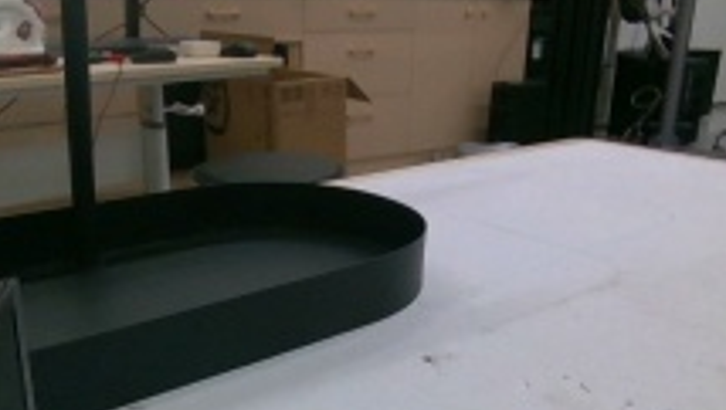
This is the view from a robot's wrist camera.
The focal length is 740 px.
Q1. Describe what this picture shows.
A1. A black, round-ended tray with a raised rim sits on a white tabletop in a workroom, with a cluttered bench, a cardboard box and wooden cabinets behind it.

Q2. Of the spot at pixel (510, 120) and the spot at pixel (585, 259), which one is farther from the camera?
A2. spot at pixel (510, 120)

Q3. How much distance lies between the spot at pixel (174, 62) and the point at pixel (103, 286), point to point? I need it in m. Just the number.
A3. 1.35

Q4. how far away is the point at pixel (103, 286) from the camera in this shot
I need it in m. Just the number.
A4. 0.36

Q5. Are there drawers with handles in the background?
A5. Yes, there are.

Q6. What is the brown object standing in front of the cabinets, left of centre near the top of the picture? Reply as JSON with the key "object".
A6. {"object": "cardboard box"}

